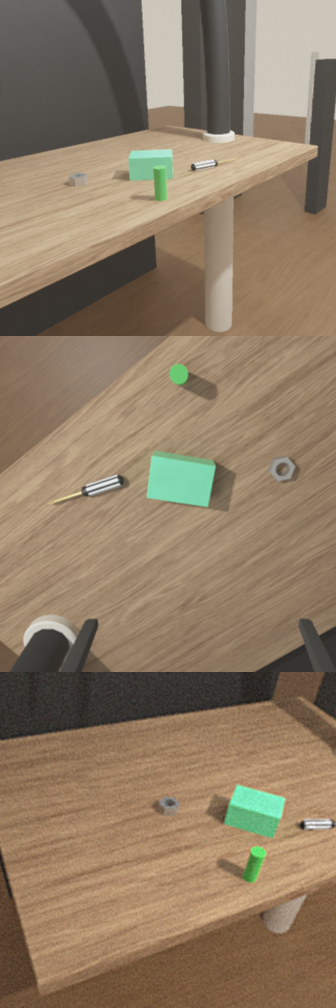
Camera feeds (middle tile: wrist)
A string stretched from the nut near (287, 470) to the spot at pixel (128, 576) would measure 30.6 centimetres.
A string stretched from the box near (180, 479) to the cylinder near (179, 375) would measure 12.9 centimetres.
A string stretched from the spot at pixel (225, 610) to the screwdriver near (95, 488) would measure 30.2 centimetres.
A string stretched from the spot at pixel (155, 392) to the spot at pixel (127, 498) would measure 15.9 centimetres.
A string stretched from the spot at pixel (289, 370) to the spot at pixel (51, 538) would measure 43.0 centimetres.
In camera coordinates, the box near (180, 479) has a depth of 44.2 centimetres.
